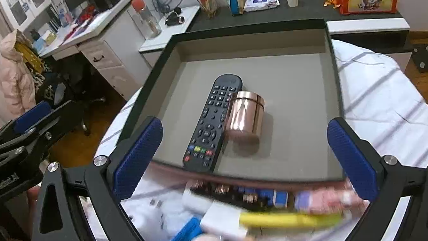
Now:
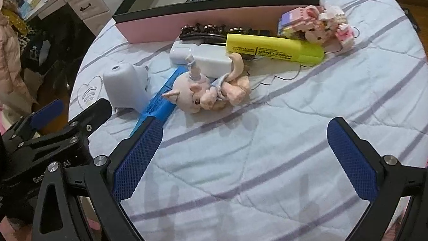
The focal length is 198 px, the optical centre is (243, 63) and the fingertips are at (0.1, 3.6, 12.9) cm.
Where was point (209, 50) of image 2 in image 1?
[222, 215]
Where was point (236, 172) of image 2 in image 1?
out of view
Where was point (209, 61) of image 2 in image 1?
[223, 232]
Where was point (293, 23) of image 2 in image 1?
[310, 207]
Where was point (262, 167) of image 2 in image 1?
out of view
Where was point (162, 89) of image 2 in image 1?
[179, 237]
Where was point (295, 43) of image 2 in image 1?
[310, 220]
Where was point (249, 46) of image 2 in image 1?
[263, 224]
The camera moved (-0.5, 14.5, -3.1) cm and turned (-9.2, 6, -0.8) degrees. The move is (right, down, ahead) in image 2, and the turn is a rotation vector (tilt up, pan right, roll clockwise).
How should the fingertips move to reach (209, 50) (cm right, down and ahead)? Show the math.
Match in image 1: (222, 215)
Lens distortion: too large to triangulate
Estimated depth: about 21.4 cm
Right of the camera = (x - centre x) * depth / focal length = (209 - 243) * 21.4 / 198 = -3.7 cm
Down from the camera = (y - centre y) * depth / focal length = (50 - 63) * 21.4 / 198 = -1.4 cm
From the fingertips = (right, down, depth) - fingertips = (-3.7, -1.4, 21.4) - (0.1, 3.6, 12.9) = (-3.8, -5.0, 8.5) cm
Between the fingers? no
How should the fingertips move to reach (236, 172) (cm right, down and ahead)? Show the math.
Match in image 1: out of view, so can't triangulate
Estimated depth: about 15.2 cm
Right of the camera: about -0.6 cm
Down from the camera: about 9.4 cm
From the fingertips = (right, down, depth) - fingertips = (-0.6, 9.4, 15.2) - (0.1, 3.6, 12.9) = (-0.7, 5.8, 2.3) cm
Between the fingers? no
